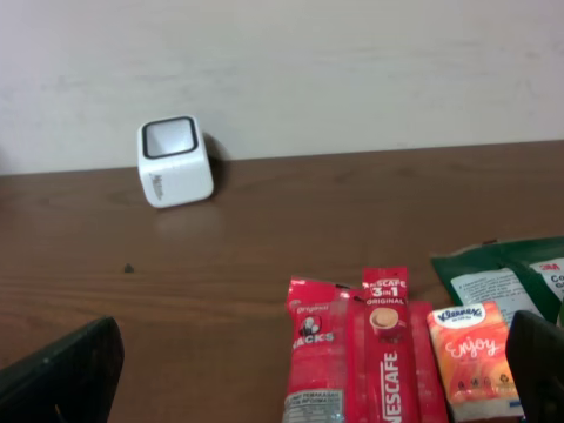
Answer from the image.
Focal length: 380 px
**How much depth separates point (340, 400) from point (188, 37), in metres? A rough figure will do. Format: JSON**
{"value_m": 0.33}

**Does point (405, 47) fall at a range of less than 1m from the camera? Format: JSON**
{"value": true}

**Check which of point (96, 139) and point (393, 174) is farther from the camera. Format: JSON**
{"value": "point (96, 139)"}

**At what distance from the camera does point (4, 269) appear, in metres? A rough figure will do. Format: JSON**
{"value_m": 0.45}

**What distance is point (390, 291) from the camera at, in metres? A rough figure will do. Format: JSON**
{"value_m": 0.27}

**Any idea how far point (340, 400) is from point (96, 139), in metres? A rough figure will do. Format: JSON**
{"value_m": 0.59}

